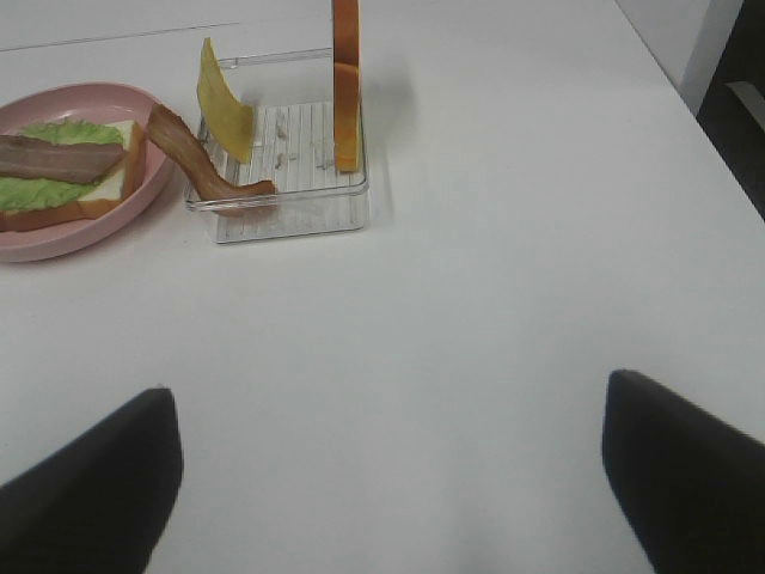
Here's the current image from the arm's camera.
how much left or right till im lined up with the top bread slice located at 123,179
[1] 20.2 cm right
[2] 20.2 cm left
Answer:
2
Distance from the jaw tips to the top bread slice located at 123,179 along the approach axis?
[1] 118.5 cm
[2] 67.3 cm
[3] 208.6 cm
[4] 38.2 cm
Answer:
4
